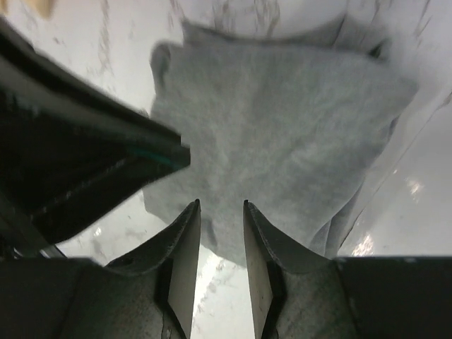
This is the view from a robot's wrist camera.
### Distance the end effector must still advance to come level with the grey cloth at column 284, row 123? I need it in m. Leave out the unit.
0.075

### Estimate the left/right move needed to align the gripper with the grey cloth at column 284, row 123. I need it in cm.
right: 4.6

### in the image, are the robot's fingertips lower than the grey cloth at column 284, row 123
yes

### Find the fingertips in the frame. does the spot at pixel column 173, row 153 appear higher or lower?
higher

